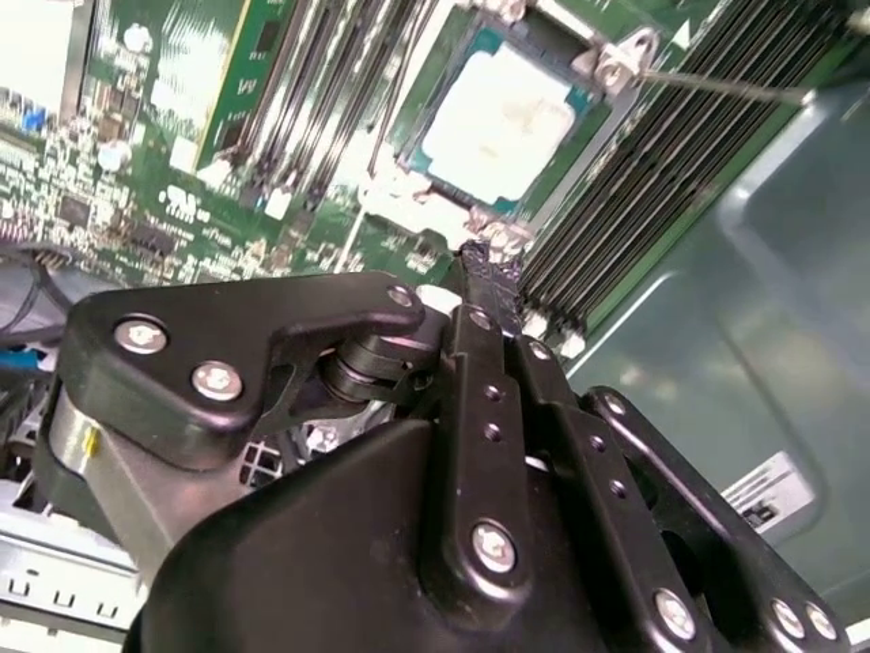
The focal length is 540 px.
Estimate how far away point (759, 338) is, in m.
0.17
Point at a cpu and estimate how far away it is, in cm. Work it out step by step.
Position in the image: (495, 117)
Opposite edges: (459, 186), (536, 68)
Apparent span = sqrt((536 - 459)**2 + (186 - 68)**2) = 141 px
Real span ~ 4.8 cm
Depth = focal length * real span / apparent span = 540 * 4.8 / 141 = 18.4 cm
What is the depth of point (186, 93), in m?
0.19
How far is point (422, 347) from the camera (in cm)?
11.5
